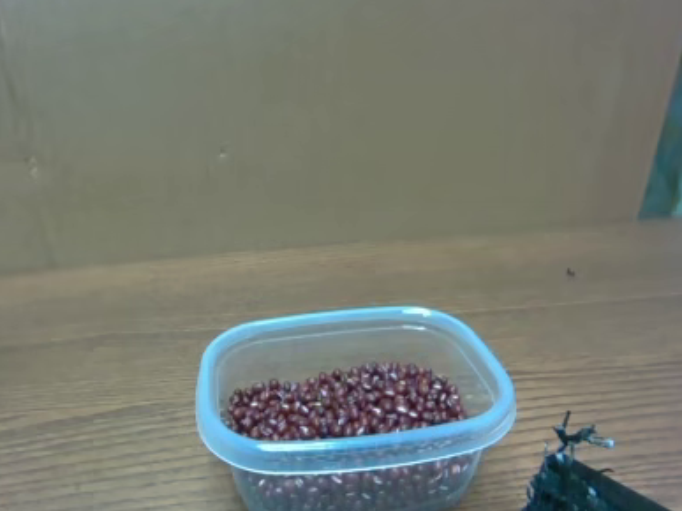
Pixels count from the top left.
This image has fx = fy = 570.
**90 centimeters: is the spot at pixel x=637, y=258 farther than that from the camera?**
no

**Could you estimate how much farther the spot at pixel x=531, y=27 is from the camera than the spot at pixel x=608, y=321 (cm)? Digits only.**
9.1

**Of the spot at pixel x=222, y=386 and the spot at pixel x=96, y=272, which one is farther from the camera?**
spot at pixel x=96, y=272

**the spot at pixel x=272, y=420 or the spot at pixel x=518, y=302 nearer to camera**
spot at pixel x=272, y=420

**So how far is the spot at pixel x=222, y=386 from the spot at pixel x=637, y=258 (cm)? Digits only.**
45.5

